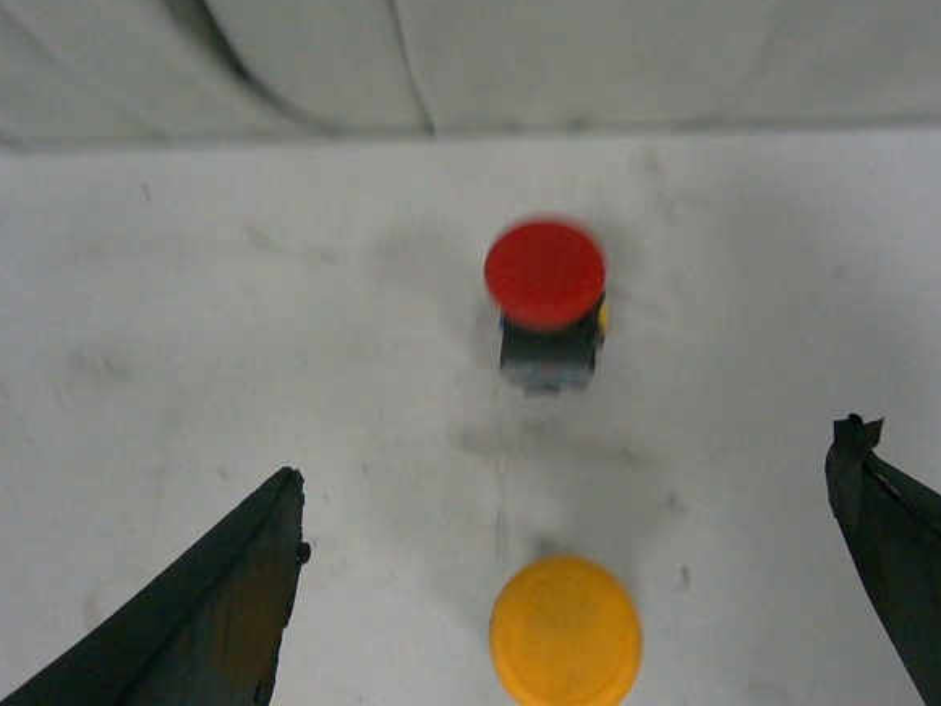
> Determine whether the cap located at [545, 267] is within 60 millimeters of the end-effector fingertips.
no
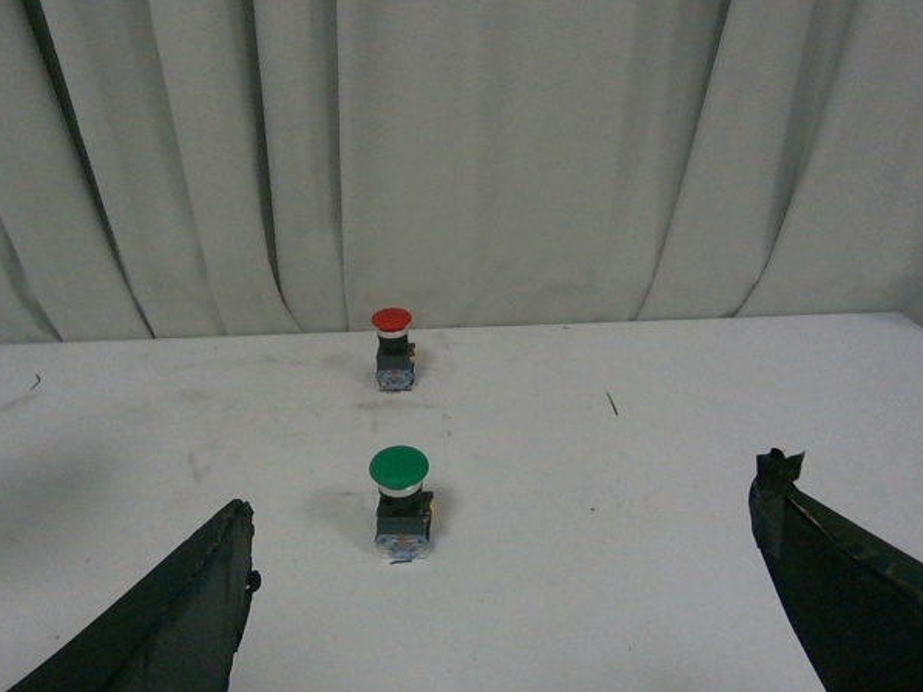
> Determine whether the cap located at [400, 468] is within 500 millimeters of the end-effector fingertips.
yes
